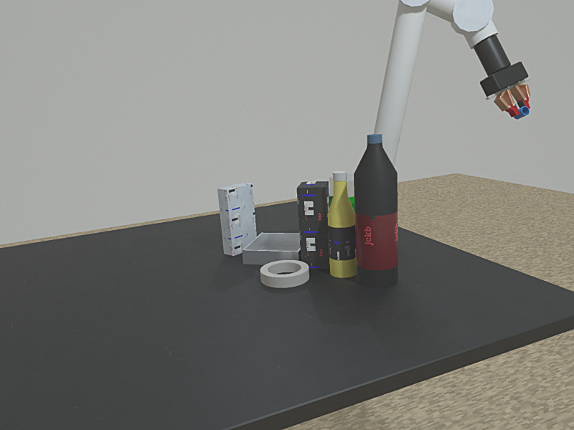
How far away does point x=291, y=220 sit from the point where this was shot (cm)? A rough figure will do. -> Estimated at 158 cm.
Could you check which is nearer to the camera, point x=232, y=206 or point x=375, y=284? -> Point x=375, y=284 sits closer.
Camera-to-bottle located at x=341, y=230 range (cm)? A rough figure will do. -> Approximately 105 cm.
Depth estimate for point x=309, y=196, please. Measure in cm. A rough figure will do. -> Roughly 109 cm.
